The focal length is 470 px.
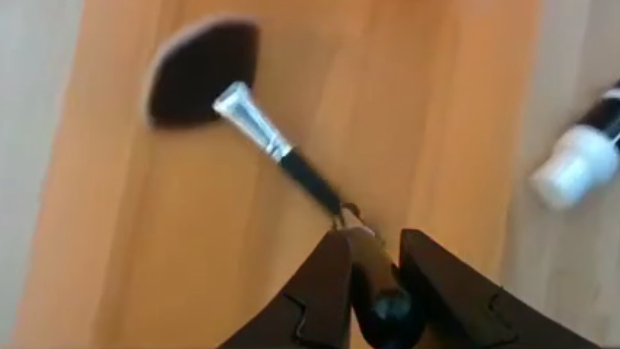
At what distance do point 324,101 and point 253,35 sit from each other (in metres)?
0.05

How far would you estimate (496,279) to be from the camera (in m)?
0.27

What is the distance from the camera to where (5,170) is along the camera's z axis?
24.2cm

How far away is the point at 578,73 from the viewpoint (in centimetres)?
27.4

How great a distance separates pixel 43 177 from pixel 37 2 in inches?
3.51

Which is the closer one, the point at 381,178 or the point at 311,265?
the point at 311,265

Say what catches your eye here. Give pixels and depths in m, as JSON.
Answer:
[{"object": "fan brush", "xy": [244, 117], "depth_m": 0.245}]

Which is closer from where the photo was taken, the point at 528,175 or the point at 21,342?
the point at 21,342

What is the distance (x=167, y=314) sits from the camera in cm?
24.9

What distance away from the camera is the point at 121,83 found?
24.7cm

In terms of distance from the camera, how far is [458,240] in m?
0.27

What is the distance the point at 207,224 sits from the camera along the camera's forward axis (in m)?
0.25

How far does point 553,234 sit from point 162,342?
22.7 centimetres

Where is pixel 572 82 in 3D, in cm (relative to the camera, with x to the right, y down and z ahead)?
(15.7, -5.5, 27.3)

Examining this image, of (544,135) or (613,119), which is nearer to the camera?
(613,119)

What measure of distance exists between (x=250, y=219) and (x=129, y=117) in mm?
82

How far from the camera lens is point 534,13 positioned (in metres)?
0.27

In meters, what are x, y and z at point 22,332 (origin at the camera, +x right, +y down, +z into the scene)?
(-0.143, 0.079, 0.242)
